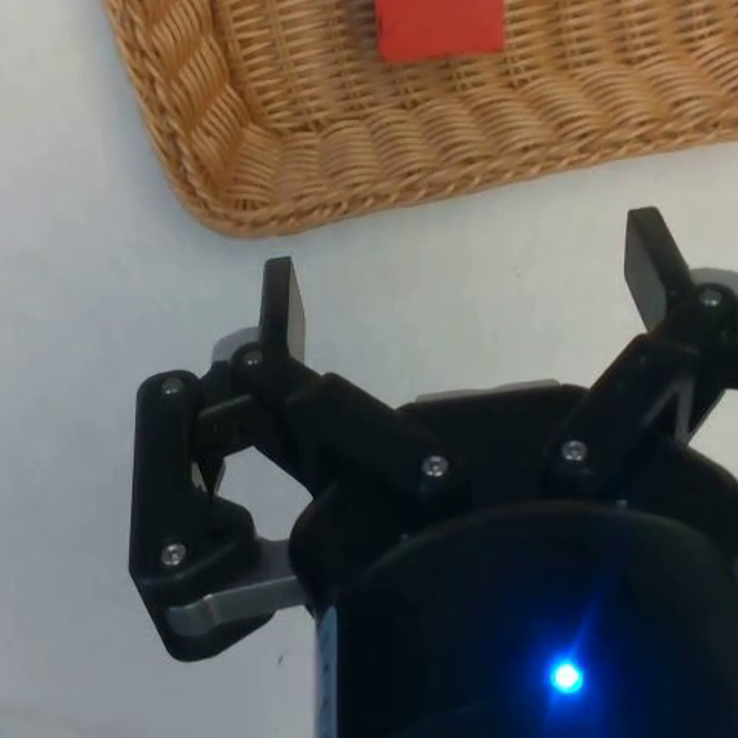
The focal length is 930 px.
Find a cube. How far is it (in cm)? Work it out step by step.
Position in the image: (437, 25)
Opposite edges: (378, 31), (505, 31)
Span in the image = 505 − 378 = 127 px
True span ≈ 4.9 cm
Distance from the camera = focal length × true span / span in the image = 930 × 4.9 / 127 = 35.9 cm
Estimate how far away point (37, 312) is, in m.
0.51
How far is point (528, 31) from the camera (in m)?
0.42
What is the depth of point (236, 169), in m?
0.42
